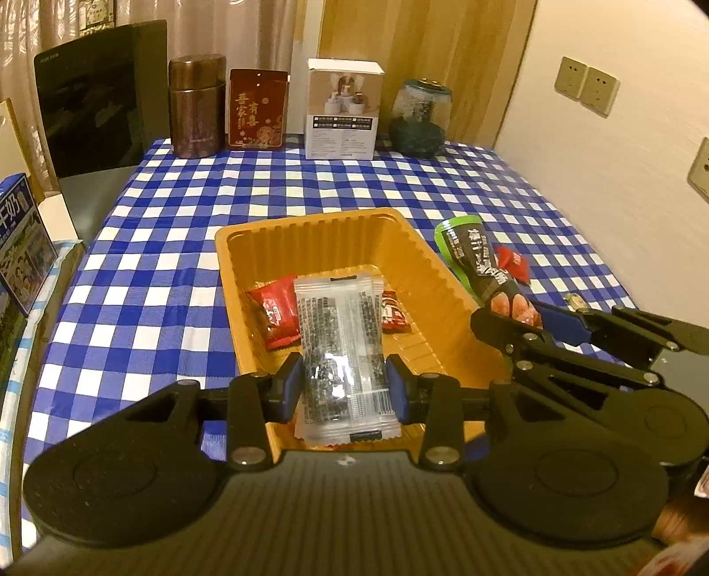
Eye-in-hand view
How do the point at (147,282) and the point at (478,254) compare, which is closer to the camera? the point at (478,254)
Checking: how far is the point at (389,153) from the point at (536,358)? about 61.7 centimeters
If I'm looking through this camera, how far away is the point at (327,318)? about 16.0 centimeters
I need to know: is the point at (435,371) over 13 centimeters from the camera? yep
